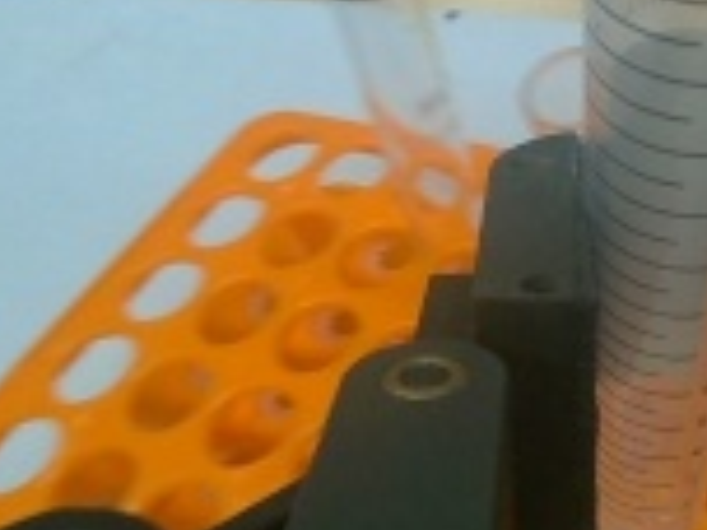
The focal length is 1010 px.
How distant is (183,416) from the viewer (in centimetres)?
21.4

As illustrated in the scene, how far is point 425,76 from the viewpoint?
6.89 inches

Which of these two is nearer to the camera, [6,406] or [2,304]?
[6,406]

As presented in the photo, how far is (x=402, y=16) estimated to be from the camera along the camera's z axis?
0.552 ft

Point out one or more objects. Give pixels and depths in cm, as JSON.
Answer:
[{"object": "tube", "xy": [700, 141], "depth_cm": 7.2}]

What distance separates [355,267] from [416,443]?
0.158 metres

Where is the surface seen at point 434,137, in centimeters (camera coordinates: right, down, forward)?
(1.5, -2.3, 18.3)

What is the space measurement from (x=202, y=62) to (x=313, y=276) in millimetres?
203

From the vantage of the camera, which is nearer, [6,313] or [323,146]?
[323,146]

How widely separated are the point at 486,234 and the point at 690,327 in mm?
20

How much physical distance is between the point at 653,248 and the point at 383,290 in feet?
0.446

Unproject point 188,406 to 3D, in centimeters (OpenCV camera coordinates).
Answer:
(-3.1, 2.8, 21.5)

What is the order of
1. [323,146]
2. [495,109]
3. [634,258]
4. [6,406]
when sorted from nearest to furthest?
1. [634,258]
2. [6,406]
3. [323,146]
4. [495,109]

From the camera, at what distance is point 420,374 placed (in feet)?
0.251

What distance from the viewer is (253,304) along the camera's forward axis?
0.229 meters

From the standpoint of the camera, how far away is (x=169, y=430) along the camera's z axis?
211 millimetres

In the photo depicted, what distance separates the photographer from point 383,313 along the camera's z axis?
211 mm

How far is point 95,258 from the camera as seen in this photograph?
0.344 metres
